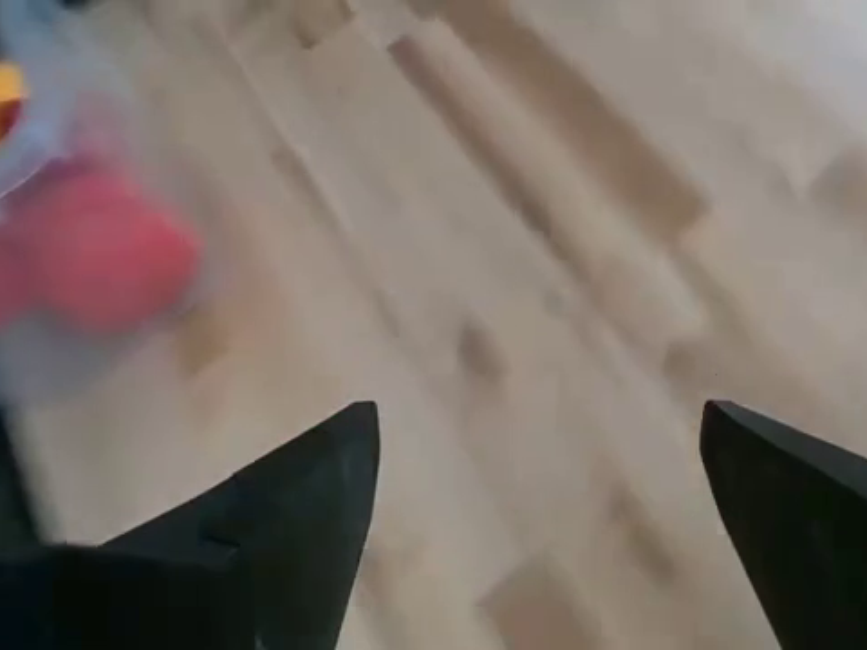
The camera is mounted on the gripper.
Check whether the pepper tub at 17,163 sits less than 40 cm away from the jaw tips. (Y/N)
Y.
